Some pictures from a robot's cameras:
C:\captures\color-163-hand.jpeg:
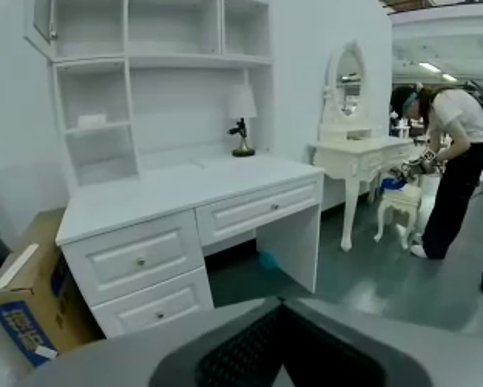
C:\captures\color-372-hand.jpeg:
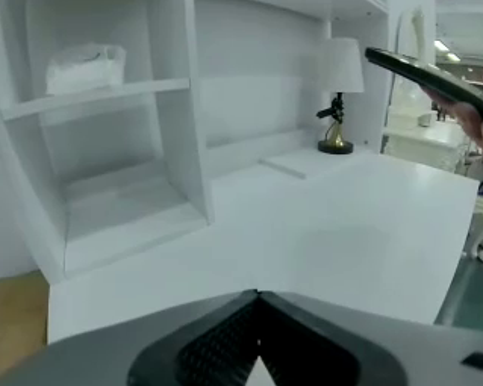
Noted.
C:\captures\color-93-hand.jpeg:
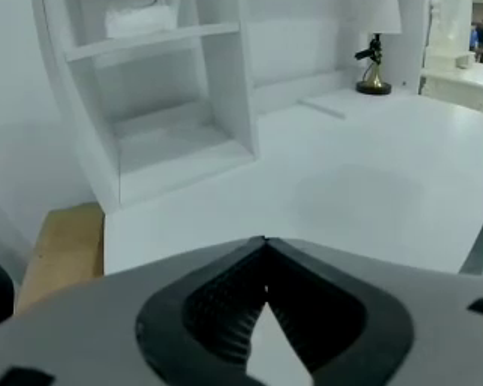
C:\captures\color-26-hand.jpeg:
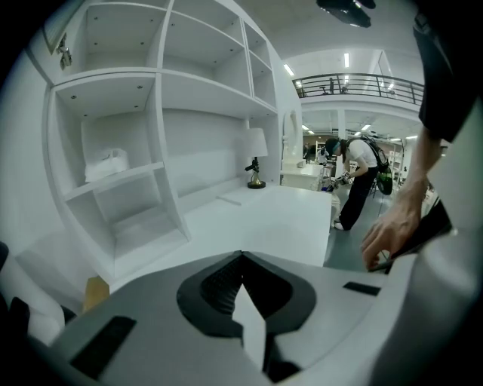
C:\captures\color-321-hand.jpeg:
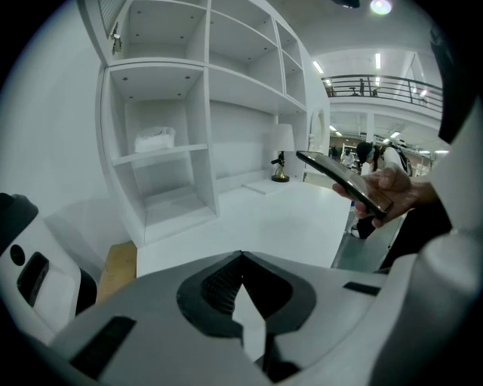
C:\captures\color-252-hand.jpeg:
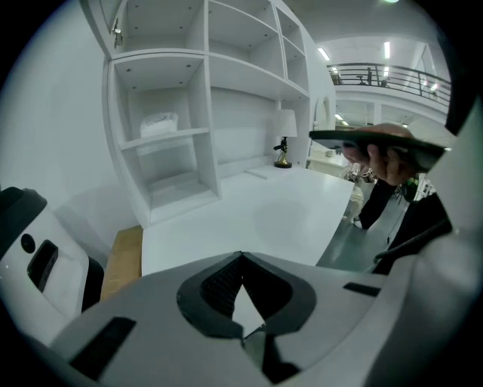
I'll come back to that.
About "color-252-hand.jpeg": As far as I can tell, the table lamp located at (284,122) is 0.67 meters from the camera.
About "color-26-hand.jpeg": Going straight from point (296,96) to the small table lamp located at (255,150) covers 2.22 meters.
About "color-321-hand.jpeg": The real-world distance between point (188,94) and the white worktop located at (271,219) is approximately 0.63 meters.
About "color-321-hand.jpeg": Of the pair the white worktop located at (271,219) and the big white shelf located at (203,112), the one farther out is the white worktop.
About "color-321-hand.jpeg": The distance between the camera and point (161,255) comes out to 0.26 meters.
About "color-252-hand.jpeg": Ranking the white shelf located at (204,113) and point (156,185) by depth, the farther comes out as point (156,185).
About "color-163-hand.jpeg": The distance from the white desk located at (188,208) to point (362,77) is 2.15 meters.
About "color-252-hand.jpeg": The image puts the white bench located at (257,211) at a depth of 0.38 meters.
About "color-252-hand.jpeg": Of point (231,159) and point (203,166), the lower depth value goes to point (203,166).
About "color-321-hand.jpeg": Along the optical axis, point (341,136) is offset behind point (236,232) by 3.44 meters.
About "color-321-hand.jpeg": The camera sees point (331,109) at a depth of 3.24 meters.
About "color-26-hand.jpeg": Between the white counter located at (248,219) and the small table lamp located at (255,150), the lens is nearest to the white counter.
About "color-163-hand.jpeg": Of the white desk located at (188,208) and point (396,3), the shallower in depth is the white desk located at (188,208).
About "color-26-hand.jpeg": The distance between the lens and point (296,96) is 1.78 meters.
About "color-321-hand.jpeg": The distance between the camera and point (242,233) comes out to 0.35 meters.
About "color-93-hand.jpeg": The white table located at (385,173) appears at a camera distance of 0.38 meters.
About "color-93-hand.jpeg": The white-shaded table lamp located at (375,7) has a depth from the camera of 0.49 meters.
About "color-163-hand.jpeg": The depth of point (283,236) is 1.45 meters.
